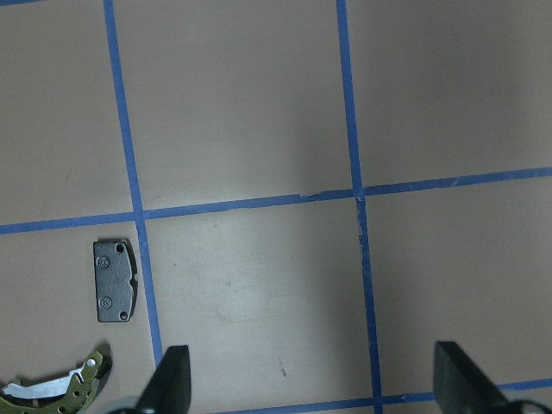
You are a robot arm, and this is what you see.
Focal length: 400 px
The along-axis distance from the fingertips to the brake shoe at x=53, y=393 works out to 261 mm.
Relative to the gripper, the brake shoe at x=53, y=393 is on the left.
